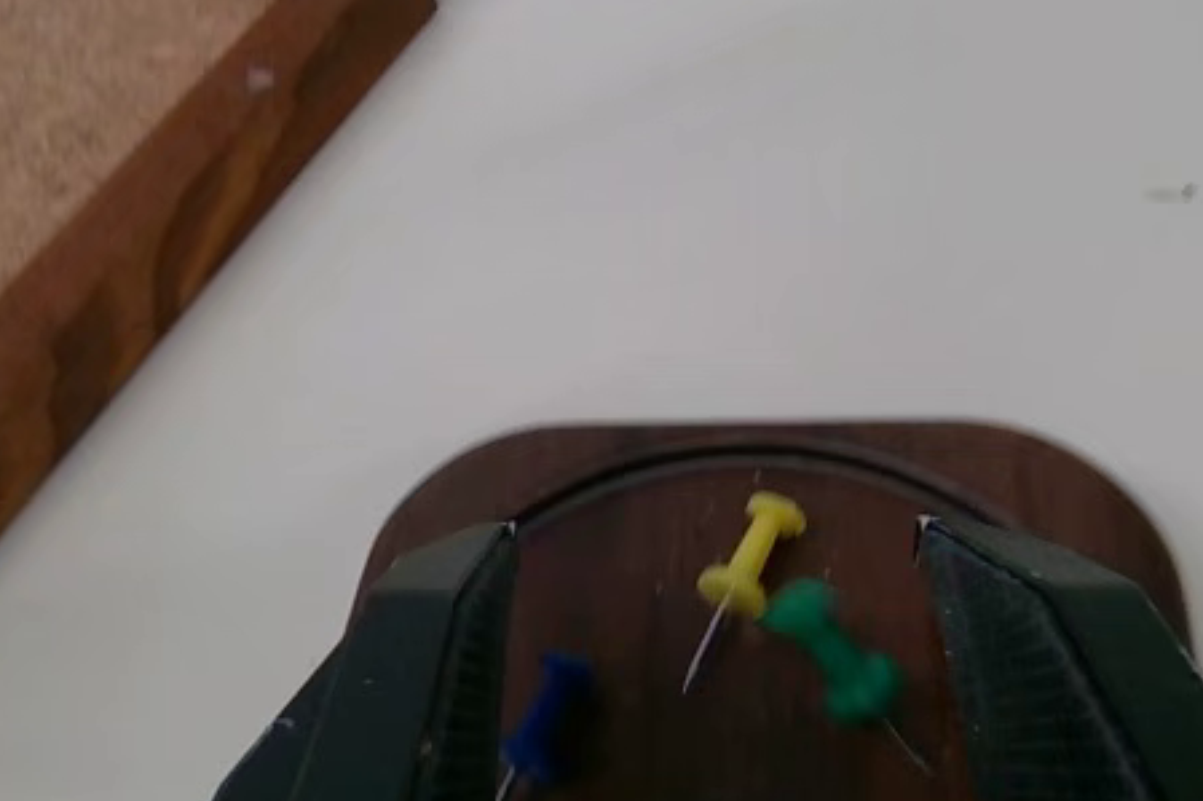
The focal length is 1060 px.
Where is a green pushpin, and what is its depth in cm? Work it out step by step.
Pixel: (858, 676)
Opposite edges: (780, 593), (931, 771)
Size in pixels = √((931 - 780)² + (771 - 593)²) = 233 px
Actual size ≈ 2.4 cm
Depth = focal length · actual size / size in pixels = 1060 · 2.4 / 233 = 10.9 cm
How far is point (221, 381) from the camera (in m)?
0.166
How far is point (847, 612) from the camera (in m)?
0.114
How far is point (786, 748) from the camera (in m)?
0.108
